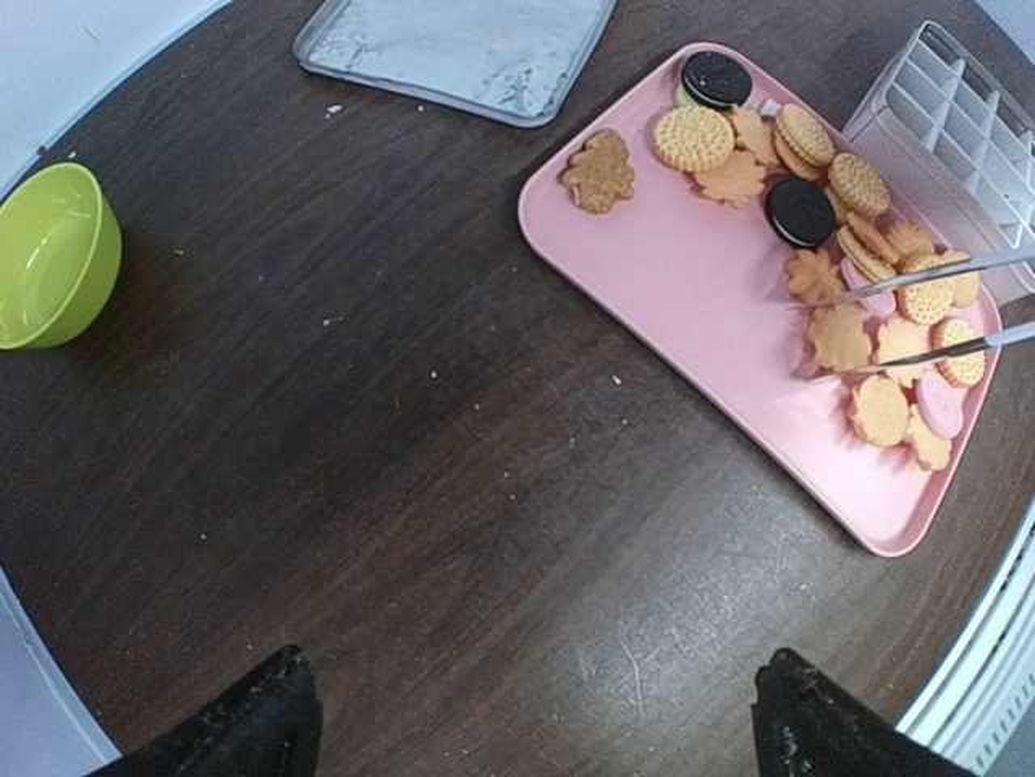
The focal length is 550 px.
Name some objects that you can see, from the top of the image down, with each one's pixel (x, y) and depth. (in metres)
clear plastic tray: [511, 62]; 0.301 m
black sandwich cookie: [712, 80]; 0.286 m
round beige cookie: [806, 135]; 0.285 m
round beige cookie: [694, 140]; 0.279 m
round beige cookie: [793, 162]; 0.286 m
brown tree-shaped cookie: [600, 175]; 0.278 m
round beige cookie: [862, 190]; 0.283 m
black sandwich cookie: [798, 211]; 0.285 m
round beige cookie: [866, 232]; 0.273 m
round beige cookie: [874, 269]; 0.269 m
pink tray: [699, 280]; 0.283 m
round beige cookie: [925, 303]; 0.279 m
pink cookie: [883, 305]; 0.278 m
round beige cookie: [964, 371]; 0.280 m
pink cookie: [940, 403]; 0.271 m
round beige cookie: [878, 408]; 0.266 m
round beige cookie: [930, 452]; 0.262 m

